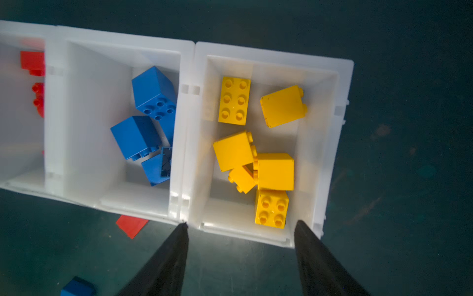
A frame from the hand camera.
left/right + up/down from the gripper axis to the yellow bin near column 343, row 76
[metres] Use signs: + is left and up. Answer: -0.081, 0.070
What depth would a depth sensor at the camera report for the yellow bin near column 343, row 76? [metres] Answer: 0.123
